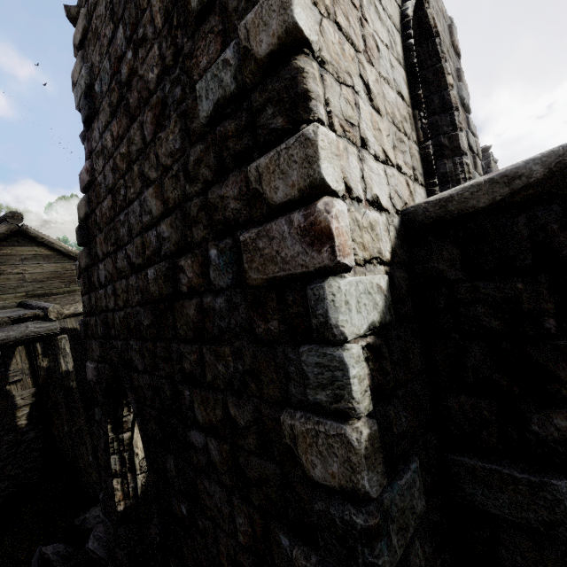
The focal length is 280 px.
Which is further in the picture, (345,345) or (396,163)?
(396,163)

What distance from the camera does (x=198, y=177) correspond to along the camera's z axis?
2379mm

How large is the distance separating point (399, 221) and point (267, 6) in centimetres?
163

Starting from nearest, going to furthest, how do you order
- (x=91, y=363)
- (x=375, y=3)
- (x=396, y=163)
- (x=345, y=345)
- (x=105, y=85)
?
(x=345, y=345)
(x=396, y=163)
(x=375, y=3)
(x=105, y=85)
(x=91, y=363)

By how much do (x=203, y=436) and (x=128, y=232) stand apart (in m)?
2.57

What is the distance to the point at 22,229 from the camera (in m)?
9.24

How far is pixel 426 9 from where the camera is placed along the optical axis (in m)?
3.92

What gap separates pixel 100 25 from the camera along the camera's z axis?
3.80m

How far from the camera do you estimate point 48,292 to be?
32.6ft

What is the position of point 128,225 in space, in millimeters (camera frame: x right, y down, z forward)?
(-1942, -729, 3561)

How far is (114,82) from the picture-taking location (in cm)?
358

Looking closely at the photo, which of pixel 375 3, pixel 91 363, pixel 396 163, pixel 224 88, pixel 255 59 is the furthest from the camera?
pixel 91 363

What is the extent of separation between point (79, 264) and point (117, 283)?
192cm

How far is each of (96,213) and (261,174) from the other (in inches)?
158

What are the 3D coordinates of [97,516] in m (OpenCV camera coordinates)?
(-4.19, 5.23, 6.37)

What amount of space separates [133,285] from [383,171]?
315 cm

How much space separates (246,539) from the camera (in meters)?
2.23

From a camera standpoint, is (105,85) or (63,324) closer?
(105,85)

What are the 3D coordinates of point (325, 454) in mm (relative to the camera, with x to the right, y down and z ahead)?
(231, 942, 1559)

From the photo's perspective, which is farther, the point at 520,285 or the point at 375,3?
the point at 375,3

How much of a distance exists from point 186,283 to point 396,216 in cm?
191

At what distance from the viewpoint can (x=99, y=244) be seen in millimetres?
4504

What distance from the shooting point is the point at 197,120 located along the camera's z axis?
233 cm
